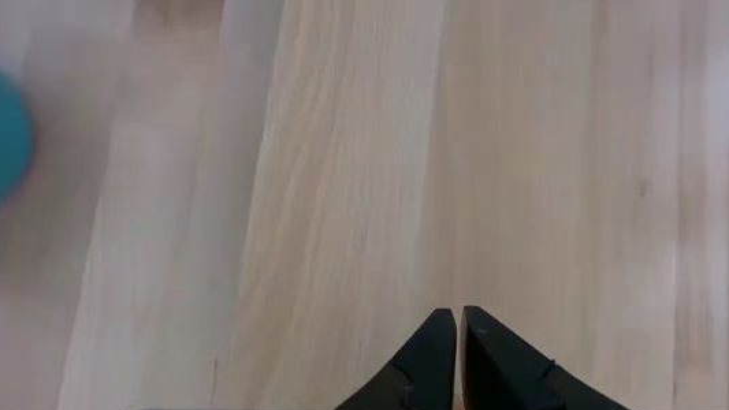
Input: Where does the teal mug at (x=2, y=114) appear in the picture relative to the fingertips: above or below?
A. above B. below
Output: A. above
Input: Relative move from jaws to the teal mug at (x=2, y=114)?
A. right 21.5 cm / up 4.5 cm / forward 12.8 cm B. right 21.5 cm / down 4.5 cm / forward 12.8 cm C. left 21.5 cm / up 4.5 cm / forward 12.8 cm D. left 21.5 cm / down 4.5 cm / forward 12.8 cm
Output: C. left 21.5 cm / up 4.5 cm / forward 12.8 cm
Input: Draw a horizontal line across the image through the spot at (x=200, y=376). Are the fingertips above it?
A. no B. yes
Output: B. yes
